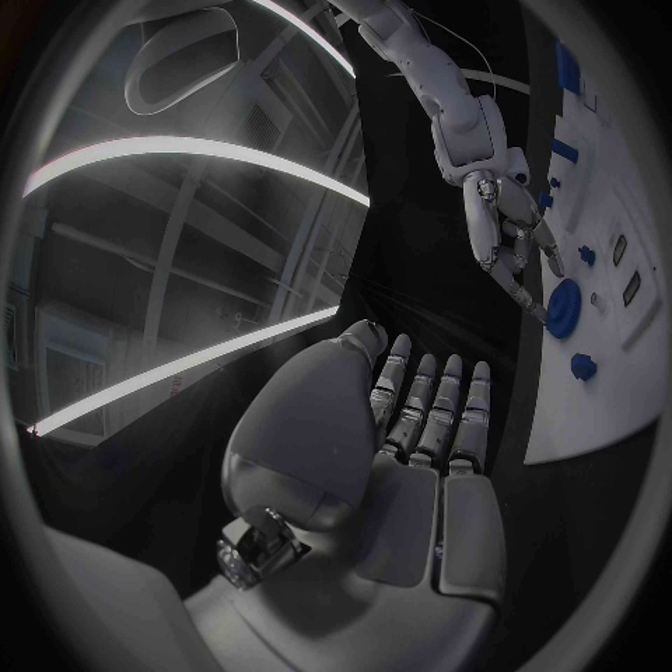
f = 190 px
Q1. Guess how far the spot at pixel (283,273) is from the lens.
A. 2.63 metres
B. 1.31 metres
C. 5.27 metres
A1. A

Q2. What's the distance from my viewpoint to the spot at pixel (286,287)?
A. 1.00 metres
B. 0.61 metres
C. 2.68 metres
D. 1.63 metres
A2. C

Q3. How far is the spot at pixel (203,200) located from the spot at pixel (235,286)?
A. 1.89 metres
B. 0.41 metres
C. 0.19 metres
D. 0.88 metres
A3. D

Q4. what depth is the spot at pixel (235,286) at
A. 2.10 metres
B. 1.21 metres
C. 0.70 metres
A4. A

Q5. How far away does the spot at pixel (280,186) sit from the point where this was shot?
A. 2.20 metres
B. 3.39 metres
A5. A

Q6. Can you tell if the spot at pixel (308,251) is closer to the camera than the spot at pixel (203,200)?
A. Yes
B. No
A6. B

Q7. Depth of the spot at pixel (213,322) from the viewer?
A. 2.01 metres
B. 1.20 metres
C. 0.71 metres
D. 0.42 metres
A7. A

